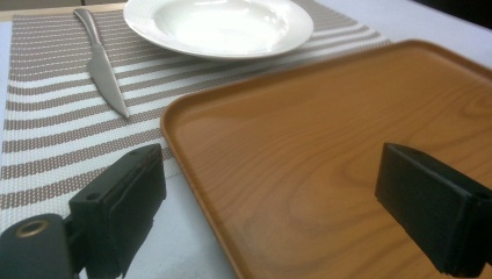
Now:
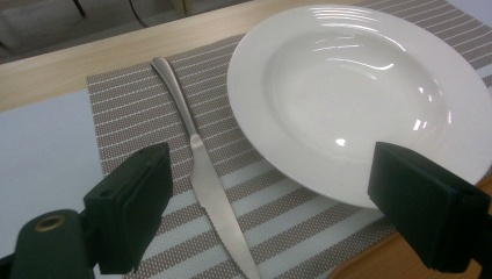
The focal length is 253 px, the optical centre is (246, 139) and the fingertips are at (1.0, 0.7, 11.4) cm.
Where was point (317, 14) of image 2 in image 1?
out of view
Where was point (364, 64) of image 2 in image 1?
[229, 10]
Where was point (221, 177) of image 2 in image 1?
[113, 67]
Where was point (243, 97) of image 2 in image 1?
[137, 19]
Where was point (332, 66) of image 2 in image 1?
[208, 12]
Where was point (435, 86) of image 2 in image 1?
[273, 13]
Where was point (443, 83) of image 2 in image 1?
[280, 10]
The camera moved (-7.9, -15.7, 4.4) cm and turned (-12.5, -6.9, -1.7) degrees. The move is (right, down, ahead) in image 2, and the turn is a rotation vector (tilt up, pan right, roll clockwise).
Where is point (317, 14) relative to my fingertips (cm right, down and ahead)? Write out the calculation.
In image 1: out of view, so can't triangulate
Estimated depth ≈ 25.2 cm
Right of the camera ≈ 7.2 cm
Down from the camera ≈ -12.6 cm
Offset = (right, down, depth) − fingertips = (7.2, -12.6, 25.2) − (1.0, 0.7, 11.4) = (6.2, -13.3, 13.8) cm
Would the fingertips close on that exact spot? no
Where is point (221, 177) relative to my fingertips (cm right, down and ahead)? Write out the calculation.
In image 1: (113, 67)
Lens distortion: small
Without the rotation = (113, 67) rotated by (12.5, 6.9, 1.7) degrees = (143, 5)
Disparity in y = 5 − 177 = -172 px
Pixels from centre = 5 − 139 = -134 px
Depth = (focal length × move down − pixels from centre × move ahead) / disparity = (253 × (-15.7) − (-134) × 4.4) / (-172) = (-3972.1 − (-589.6)) / (-172) = -3382.5 / (-172) = 19.7 cm
Right of the camera = (x − centre x) × depth / focal length = (221 − 246) × 19.7 / 253 = -1.9 cm
Down from the camera = (y − centre y) × depth / focal length = (177 − 139) × 19.7 / 253 = 3.0 cm
Offset = (right, down, depth) − fingertips = (-1.9, 3.0, 19.7) − (1.0, 0.7, 11.4) = (-2.9, 2.3, 8.3) cm
Would the fingertips close on that exact spot? no
